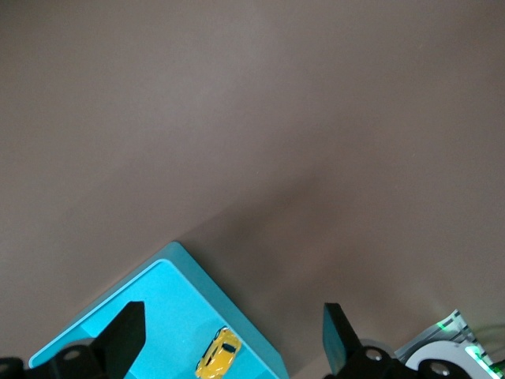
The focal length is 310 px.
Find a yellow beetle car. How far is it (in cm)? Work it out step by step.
Location: (218, 358)
Opposite edges: (207, 349), (231, 364)
Size in pixels = sqrt((231 - 207)^2 + (364 - 349)^2) = 28 px
Real size ≈ 4.8 cm
Distance = focal length * real size / size in pixels = 310 * 4.8 / 28 = 53.1 cm
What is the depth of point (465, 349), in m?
0.562
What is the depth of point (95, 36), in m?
0.429
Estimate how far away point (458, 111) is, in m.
0.507
